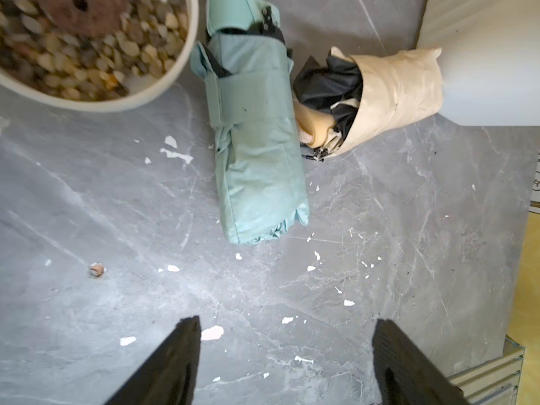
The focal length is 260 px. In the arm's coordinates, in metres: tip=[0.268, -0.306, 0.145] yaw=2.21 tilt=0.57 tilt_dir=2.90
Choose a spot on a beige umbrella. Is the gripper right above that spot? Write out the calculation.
Beige umbrella: at (391, 92)
Where the gripper would land: (211, 232)
Gap right in the picture ≈ 0.136 m
Gap up in the picture ≈ 0.108 m
Picture right, in the arm's axes = (cos(yaw), sin(yaw)) = (cos(2.21), sin(2.21)) = (-0.597, 0.803)
Picture up, in the arm's axes = (-sin(yaw), cos(yaw)) = (-0.803, -0.597)
Move = gap right × picture right + gap up × picture up = 0.136 × (-0.597, 0.803) + 0.108 × (-0.803, -0.597) = (-0.168, 0.045) m
Target = tip + move = (0.268, -0.306) + (-0.168, 0.045) = (0.100, -0.261) m
Distance to move = √((-0.168)² + 0.045²) = 0.174 m
Lined up (within 0.02 m)? 0.174 ≥ 0.02, so no
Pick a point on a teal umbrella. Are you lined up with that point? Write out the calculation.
Teal umbrella: at (255, 136)
Where the gripper would land: (211, 232)
Gap right in the picture ≈ 0.024 m
Gap up in the picture ≈ 0.073 m
Picture right, in the arm's axes = (cos(yaw), sin(yaw)) = (cos(2.21), sin(2.21)) = (-0.597, 0.803)
Picture up, in the arm's axes = (-sin(yaw), cos(yaw)) = (-0.803, -0.597)
Move = gap right × picture right + gap up × picture up = 0.024 × (-0.597, 0.803) + 0.073 × (-0.803, -0.597) = (-0.073, -0.024) m
Target = tip + move = (0.268, -0.306) + (-0.073, -0.024) = (0.195, -0.330) m
Distance to move = √((-0.073)² + (-0.024)²) = 0.077 m
Lined up (within 0.02 m)? 0.077 ≥ 0.02, so no
